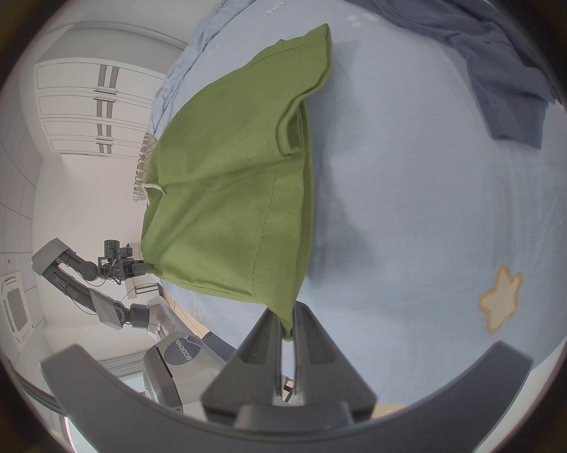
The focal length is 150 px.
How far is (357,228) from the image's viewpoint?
0.082 meters

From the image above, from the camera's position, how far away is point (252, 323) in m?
0.139

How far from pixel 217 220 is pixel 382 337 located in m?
0.156

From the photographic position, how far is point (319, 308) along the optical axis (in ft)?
0.319

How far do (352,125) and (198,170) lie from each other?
4.95 inches

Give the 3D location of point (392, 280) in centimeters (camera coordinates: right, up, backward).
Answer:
(6.0, -3.0, -7.1)

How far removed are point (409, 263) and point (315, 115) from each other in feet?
0.370

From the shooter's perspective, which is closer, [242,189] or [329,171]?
[329,171]

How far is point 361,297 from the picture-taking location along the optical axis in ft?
0.265

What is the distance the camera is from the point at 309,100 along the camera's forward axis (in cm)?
9.7

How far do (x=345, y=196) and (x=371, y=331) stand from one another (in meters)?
0.085

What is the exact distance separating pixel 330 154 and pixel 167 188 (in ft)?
0.752

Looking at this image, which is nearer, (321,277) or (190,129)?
(321,277)

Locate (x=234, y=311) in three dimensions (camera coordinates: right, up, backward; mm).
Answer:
(-56, -96, -157)

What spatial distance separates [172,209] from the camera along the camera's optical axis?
0.589ft

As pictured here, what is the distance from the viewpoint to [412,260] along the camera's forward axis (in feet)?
0.212

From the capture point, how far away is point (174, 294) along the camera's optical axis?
0.308m

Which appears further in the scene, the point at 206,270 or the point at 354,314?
the point at 206,270

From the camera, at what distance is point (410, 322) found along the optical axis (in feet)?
0.203

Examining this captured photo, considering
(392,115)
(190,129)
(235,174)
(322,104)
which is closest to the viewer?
(392,115)

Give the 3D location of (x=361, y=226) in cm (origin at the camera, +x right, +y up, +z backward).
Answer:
(4.5, 0.0, -8.1)

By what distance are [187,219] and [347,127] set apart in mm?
196

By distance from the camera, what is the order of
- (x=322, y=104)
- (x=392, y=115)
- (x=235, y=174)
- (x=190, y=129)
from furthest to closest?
1. (x=190, y=129)
2. (x=235, y=174)
3. (x=322, y=104)
4. (x=392, y=115)
